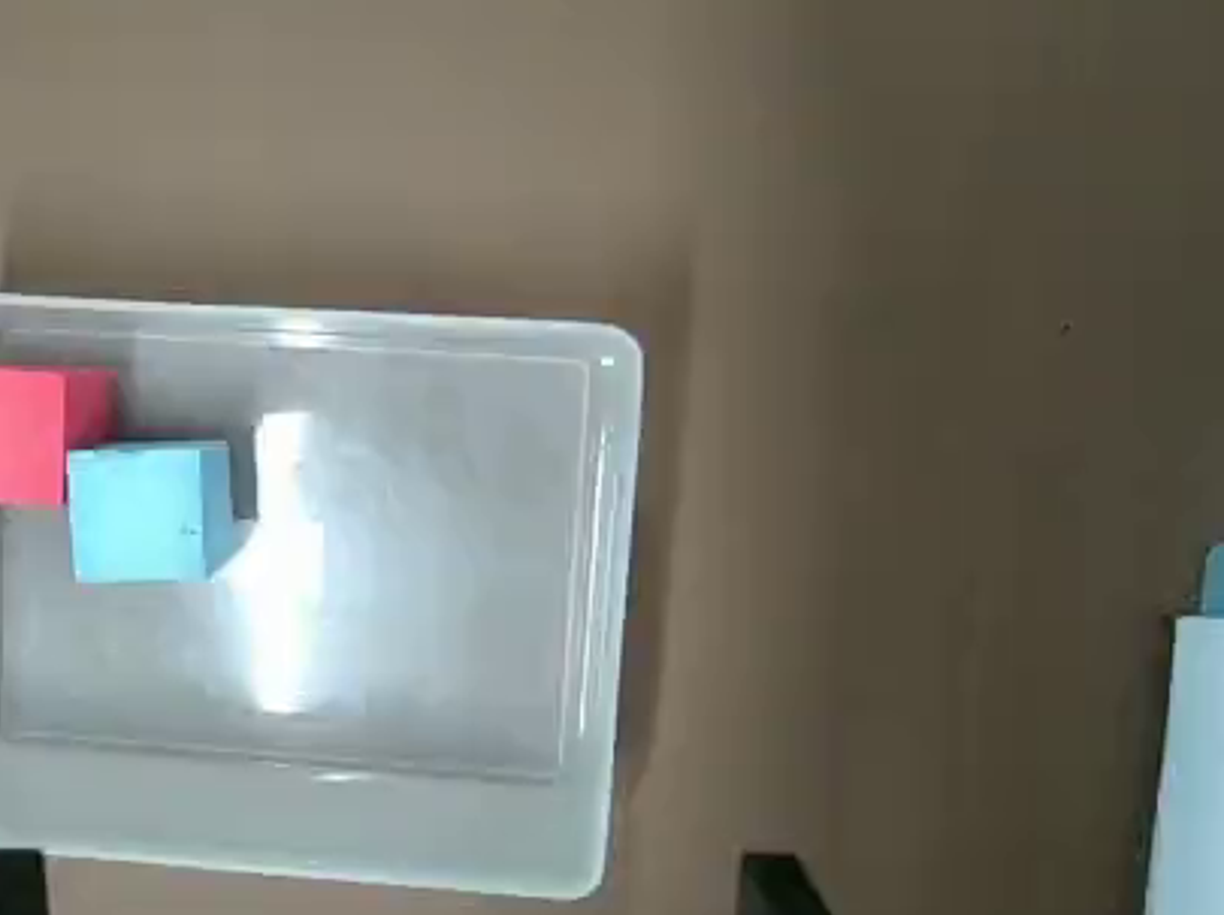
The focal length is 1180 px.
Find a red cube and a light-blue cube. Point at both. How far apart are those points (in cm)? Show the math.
Red cube: pixel (7, 436), depth ≈ 52.2 cm
Light-blue cube: pixel (152, 511), depth ≈ 52.3 cm
Gap in the image plane ≈ 7.3 cm
Depth gap = 52.3 - 52.2 = 0.1 cm
Distance = √(gap in the image plane² + depth gap²) = √(7.3² + 0.1²) = 7.3 cm
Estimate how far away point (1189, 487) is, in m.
0.555
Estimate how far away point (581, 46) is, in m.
0.547
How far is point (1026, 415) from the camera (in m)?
0.555
